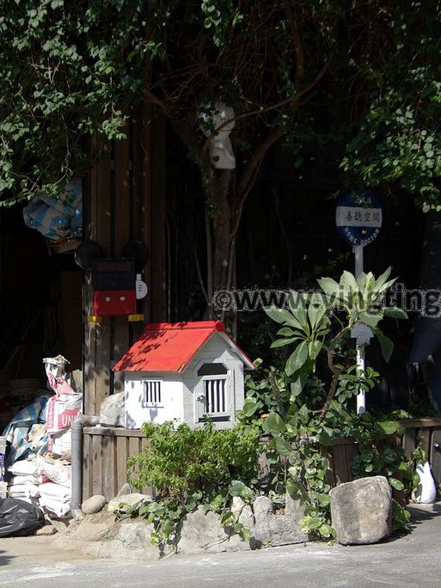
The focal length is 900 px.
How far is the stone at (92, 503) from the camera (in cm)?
807.8
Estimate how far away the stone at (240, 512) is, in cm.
732.0
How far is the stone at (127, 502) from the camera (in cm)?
782.0
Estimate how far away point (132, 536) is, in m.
7.438
